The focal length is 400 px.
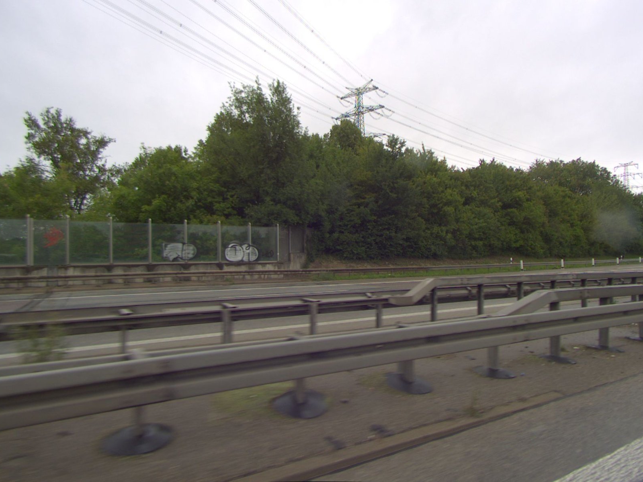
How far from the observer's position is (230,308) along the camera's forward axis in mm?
5401

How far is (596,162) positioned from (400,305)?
287ft

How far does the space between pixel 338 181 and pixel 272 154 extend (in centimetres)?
742

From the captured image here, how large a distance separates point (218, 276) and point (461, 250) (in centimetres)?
2827

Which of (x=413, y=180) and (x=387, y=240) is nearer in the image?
(x=387, y=240)

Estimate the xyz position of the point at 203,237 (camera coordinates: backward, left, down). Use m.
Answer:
(-26.99, 8.10, -0.23)

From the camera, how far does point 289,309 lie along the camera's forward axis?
635 centimetres

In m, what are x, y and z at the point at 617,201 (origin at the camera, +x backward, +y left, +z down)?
(-70.83, -52.85, -6.70)

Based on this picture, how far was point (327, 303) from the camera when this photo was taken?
6.75 metres

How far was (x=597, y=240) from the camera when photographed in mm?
67750

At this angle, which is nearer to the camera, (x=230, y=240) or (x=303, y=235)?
(x=230, y=240)

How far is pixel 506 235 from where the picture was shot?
47201mm

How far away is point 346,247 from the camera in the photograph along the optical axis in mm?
33718

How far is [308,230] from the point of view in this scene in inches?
1290

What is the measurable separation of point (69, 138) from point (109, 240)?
16.8m

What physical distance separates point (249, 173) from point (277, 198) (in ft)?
8.69

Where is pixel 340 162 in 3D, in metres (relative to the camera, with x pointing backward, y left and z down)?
(-35.47, -1.75, -6.76)

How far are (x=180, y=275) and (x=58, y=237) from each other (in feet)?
21.3

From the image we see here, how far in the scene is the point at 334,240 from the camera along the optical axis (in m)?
33.7

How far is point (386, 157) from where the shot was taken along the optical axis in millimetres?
35061

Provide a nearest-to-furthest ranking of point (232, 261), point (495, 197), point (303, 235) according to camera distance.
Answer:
point (232, 261) → point (303, 235) → point (495, 197)

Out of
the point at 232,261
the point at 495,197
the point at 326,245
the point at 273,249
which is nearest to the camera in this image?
the point at 232,261

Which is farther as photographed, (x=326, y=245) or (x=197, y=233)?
(x=326, y=245)
